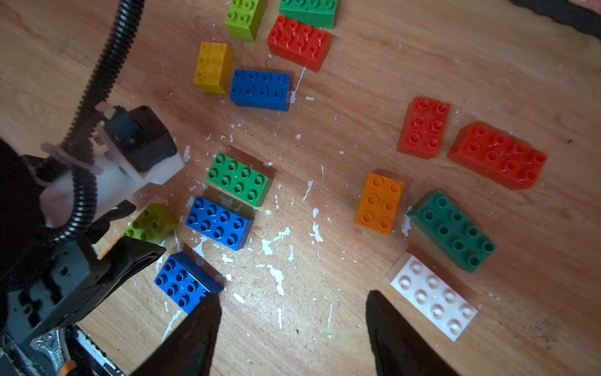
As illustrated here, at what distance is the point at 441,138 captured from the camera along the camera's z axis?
19.8 cm

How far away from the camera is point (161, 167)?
0.17 m

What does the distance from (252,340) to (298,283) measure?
0.239 ft

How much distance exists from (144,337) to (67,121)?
290 millimetres

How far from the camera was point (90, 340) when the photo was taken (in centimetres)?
25.0

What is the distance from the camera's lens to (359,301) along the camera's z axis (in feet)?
0.68

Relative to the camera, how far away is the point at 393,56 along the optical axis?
0.758ft

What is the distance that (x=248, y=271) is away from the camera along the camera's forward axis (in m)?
0.23

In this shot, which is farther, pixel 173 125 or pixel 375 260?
pixel 173 125

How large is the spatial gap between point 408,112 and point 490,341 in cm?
20.9

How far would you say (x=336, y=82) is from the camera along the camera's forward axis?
238 mm

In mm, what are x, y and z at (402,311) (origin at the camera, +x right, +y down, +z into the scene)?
(102, 113, 200)

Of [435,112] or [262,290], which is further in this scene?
[262,290]

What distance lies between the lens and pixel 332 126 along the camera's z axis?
0.763 ft

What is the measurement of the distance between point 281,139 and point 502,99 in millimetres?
227

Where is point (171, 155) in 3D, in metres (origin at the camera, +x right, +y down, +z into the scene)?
(-0.100, -0.021, 0.171)

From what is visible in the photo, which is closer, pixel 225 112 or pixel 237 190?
pixel 237 190

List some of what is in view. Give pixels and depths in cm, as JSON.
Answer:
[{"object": "blue brick", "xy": [186, 282], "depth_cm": 21.8}, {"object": "white brick", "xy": [431, 294], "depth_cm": 18.1}]
